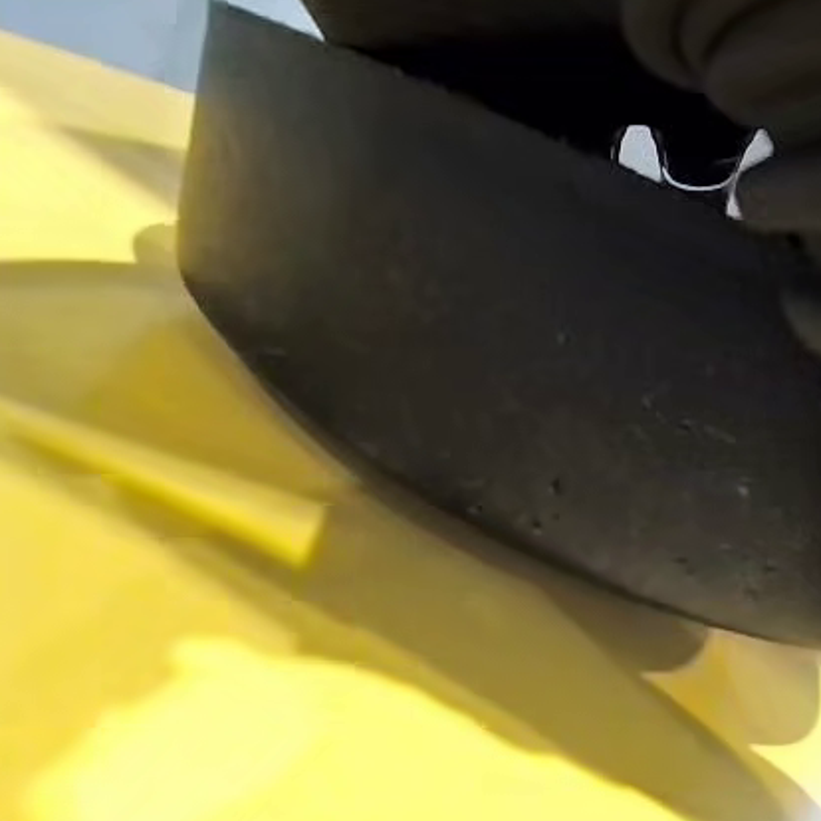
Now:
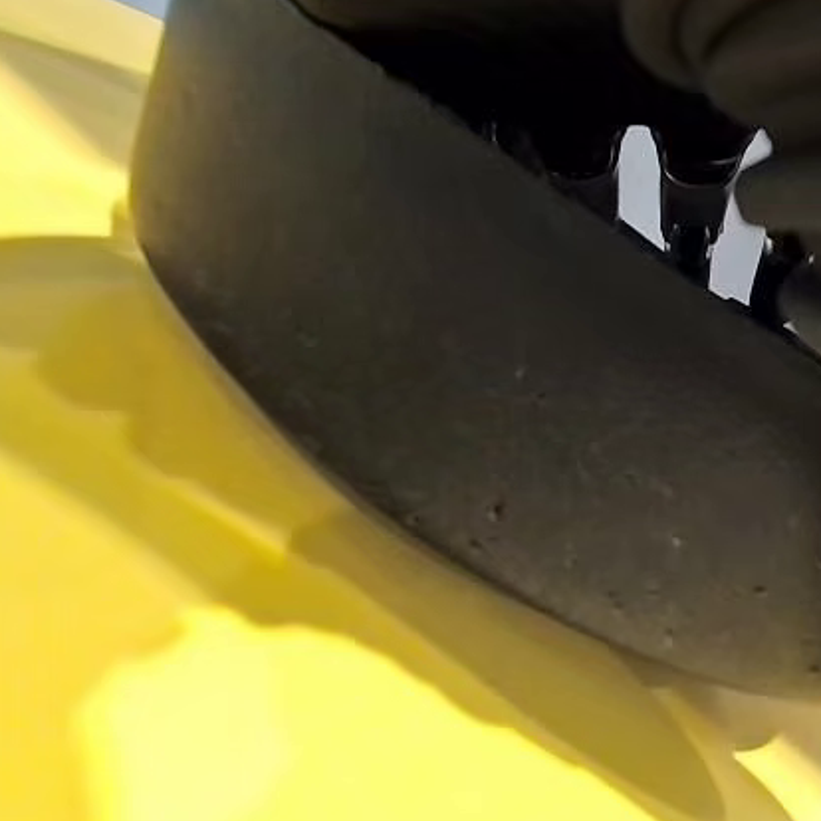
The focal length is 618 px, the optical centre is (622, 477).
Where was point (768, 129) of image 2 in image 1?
on the gripper
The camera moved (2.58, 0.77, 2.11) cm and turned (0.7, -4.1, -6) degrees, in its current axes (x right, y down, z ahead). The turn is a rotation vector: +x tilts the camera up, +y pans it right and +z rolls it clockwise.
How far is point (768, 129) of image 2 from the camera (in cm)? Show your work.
In image 1: it moves with the camera, so can't triangulate
Depth ≈ 6.1 cm
